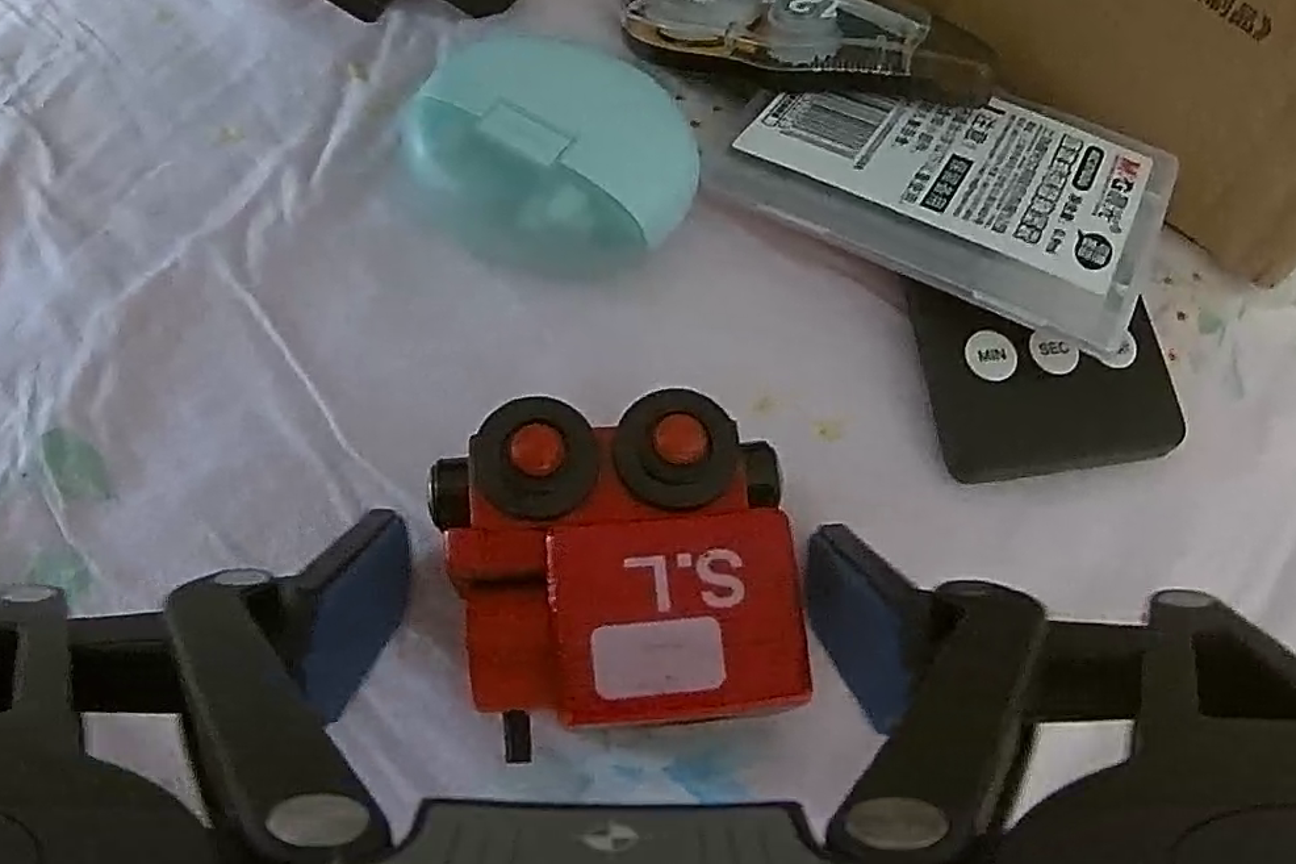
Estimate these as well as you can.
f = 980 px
(1) Which of the two gets the larger horizontal pixel coordinate, the black timer or the tape dispenser? Format: JSON
Solution: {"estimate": "the black timer"}
(2) To move the view from the black timer over to the red toy train, should the camera pan right or left? Format: JSON
Solution: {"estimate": "left"}
(3) With only the camera's flash lighting them and equally reflective surfaces, which should I tell someone will look brighter, the red toy train or the tape dispenser? Format: JSON
Solution: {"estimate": "the red toy train"}
